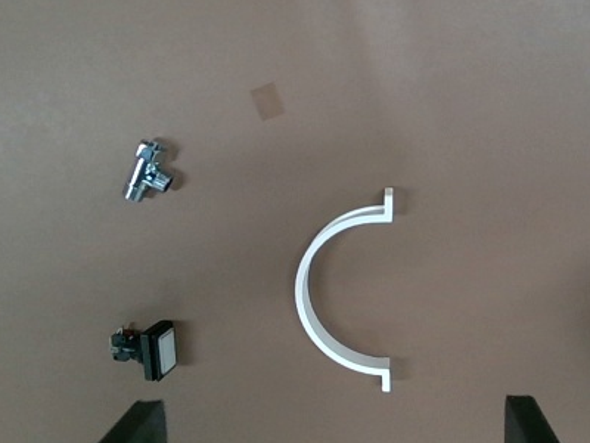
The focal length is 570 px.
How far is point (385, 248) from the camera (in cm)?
54.3
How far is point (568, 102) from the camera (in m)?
0.506
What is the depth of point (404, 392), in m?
0.574
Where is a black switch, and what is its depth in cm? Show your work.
Pixel: (151, 349)
Opposite edges: (112, 358), (176, 348)
Size in the image = sqrt((176 - 112)^2 + (358 - 348)^2) = 65 px
Actual size: about 6.8 cm
Distance = focal length * actual size / size in the image = 570 * 6.8 / 65 = 59.6 cm
